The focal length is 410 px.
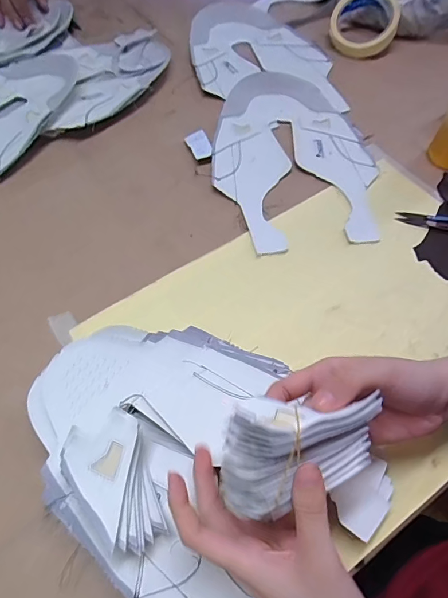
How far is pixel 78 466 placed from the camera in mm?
274

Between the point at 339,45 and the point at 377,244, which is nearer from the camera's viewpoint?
the point at 377,244

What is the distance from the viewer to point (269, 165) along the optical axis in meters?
0.52

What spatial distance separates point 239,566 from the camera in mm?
220

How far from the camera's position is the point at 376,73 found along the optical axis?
66.3cm

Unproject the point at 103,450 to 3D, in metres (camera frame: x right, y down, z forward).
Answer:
(-0.087, 0.111, 0.281)

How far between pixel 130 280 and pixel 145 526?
245 mm

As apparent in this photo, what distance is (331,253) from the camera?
45.8 cm

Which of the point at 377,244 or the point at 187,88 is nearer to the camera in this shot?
the point at 377,244

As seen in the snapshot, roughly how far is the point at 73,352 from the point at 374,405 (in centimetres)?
25.0

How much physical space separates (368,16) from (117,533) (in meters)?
0.78

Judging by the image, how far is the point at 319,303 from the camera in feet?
1.37

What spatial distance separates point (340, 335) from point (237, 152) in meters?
0.27

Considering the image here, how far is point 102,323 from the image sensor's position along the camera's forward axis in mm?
393

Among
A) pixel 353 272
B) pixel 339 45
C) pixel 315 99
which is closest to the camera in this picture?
pixel 353 272

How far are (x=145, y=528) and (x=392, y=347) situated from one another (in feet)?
0.91

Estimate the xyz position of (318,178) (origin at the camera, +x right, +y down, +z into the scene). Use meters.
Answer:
(0.114, -0.141, 0.517)

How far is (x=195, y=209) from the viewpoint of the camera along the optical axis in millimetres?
484

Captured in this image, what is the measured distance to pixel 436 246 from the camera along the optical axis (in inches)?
18.22

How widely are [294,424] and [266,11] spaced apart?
706 millimetres

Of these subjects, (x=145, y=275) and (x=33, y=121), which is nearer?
(x=145, y=275)

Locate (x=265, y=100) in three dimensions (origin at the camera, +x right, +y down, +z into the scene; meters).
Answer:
(0.056, -0.262, 0.589)

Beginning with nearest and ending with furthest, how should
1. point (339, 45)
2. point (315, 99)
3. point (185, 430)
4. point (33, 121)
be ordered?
point (185, 430) → point (33, 121) → point (315, 99) → point (339, 45)
